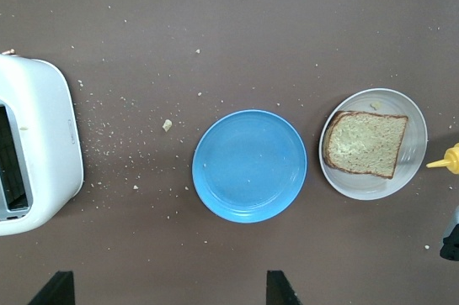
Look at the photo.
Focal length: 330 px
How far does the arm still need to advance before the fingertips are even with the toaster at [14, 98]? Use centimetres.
About 21.9 centimetres, forward only.
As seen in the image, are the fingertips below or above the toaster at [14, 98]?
In the image, the fingertips are below the toaster at [14, 98].
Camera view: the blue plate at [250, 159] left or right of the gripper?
right
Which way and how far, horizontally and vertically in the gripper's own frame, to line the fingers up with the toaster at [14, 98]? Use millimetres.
Move the gripper 194 millimetres to the left and 108 millimetres up.
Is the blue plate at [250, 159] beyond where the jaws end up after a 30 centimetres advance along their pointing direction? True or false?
true
